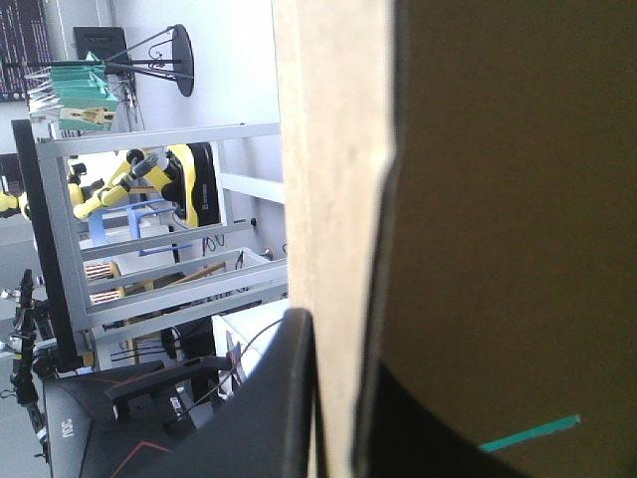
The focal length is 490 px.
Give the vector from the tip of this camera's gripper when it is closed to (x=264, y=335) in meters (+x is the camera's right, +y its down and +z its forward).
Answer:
(-0.157, 0.343, 1.407)

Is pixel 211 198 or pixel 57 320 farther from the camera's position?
pixel 211 198

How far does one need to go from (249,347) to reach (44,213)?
72.0cm

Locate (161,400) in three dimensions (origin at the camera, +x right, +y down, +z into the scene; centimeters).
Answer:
(-45.9, 56.0, 149.0)

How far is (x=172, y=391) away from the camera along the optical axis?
1.52 meters

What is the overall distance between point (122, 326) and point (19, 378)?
380mm

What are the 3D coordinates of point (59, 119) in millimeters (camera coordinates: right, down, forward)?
(-1450, -537, 2823)

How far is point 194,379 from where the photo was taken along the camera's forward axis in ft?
5.21

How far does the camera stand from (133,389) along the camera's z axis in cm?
143.4

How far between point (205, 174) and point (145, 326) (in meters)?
1.56

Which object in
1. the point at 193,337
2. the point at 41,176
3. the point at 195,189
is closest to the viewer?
the point at 41,176

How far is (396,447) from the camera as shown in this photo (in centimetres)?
6.4

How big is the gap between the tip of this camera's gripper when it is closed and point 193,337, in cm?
222.4

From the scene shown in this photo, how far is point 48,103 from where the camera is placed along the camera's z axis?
2807 millimetres

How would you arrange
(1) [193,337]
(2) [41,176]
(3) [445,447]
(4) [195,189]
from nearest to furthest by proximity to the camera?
1. (3) [445,447]
2. (2) [41,176]
3. (1) [193,337]
4. (4) [195,189]

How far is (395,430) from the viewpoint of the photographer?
0.07 meters

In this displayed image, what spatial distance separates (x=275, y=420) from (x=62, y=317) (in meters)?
1.75

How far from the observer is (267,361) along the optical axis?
9.0 cm

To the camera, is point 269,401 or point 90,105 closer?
point 269,401

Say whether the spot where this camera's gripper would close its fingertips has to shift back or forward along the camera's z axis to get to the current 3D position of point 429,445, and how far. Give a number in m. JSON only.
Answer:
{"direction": "back", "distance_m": 0.055}

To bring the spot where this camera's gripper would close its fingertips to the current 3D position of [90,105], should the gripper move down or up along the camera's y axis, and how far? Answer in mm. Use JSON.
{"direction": "up", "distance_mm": 652}

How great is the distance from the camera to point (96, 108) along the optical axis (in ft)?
9.31

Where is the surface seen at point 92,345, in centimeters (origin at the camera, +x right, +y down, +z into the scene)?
(-81.1, 47.7, 181.2)

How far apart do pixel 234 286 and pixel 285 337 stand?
1.85 metres

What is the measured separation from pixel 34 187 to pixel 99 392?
25.70 inches

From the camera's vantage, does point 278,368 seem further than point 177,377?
No

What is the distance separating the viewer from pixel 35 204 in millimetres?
1433
